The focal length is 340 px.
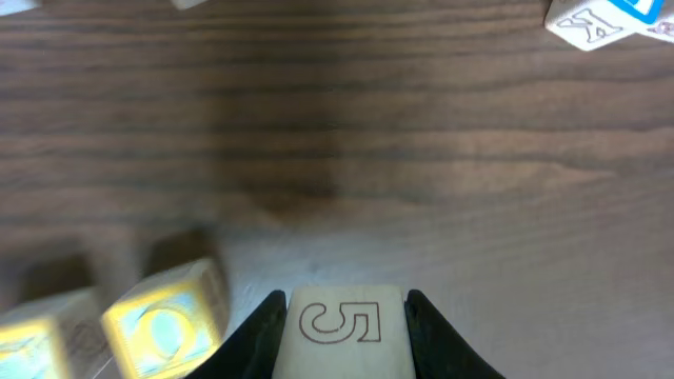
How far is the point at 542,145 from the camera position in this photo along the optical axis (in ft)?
0.552

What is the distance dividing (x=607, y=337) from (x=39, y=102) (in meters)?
0.285

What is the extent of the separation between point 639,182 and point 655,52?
0.069 meters

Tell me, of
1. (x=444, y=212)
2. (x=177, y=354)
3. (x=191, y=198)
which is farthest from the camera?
(x=444, y=212)

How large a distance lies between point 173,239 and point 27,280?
0.180 feet

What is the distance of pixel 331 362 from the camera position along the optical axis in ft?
0.244

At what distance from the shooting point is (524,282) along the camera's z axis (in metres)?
0.170

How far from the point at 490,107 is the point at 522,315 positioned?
10.4 cm

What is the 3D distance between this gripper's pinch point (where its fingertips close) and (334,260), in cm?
5.7

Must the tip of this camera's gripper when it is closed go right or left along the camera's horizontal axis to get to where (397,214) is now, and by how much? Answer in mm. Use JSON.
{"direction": "right", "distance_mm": 27}

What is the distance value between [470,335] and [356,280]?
0.212 ft

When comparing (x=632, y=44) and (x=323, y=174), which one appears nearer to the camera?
(x=323, y=174)

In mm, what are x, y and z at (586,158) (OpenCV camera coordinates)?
(126, -16, 173)

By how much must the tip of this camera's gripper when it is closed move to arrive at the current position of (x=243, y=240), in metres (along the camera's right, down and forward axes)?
(-0.039, -0.012, 0.049)

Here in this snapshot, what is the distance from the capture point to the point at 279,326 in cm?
8.4

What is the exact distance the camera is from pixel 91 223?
0.134 metres

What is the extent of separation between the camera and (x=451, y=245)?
0.162 meters

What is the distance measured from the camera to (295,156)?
0.147 m

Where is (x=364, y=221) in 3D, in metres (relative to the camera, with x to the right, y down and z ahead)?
(0.011, 0.014, 0.154)

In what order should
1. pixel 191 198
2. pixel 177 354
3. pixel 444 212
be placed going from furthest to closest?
pixel 444 212
pixel 191 198
pixel 177 354

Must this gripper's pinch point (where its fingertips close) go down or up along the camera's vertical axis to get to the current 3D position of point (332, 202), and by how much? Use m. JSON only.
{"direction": "up", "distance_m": 0.028}

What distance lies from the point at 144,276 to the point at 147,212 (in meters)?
0.026

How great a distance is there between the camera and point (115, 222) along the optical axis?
0.443 feet

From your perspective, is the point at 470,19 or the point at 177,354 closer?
the point at 177,354

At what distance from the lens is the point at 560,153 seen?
6.70 inches

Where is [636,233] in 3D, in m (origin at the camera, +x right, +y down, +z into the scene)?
(0.159, 0.023, 0.181)

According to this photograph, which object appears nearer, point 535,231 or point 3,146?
point 3,146
